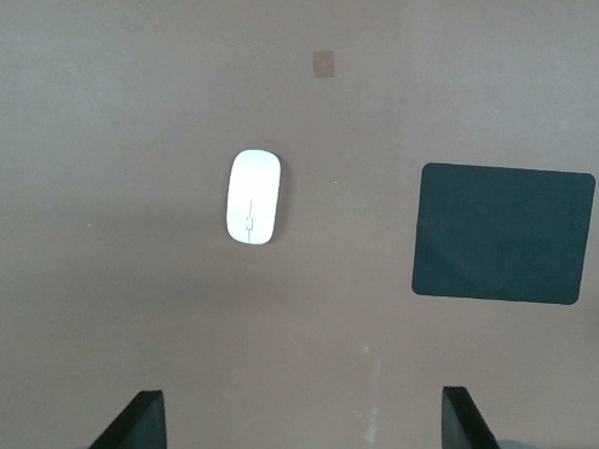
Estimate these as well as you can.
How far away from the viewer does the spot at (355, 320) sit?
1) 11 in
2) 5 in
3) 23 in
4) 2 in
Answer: 3)
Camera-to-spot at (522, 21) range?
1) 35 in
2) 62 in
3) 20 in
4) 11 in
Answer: 3)
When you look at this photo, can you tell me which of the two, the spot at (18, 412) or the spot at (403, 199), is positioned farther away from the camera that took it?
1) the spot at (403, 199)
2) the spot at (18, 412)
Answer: 2)
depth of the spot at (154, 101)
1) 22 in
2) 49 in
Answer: 1)
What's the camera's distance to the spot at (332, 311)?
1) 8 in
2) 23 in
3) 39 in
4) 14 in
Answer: 2)
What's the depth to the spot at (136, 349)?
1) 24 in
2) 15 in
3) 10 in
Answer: 1)
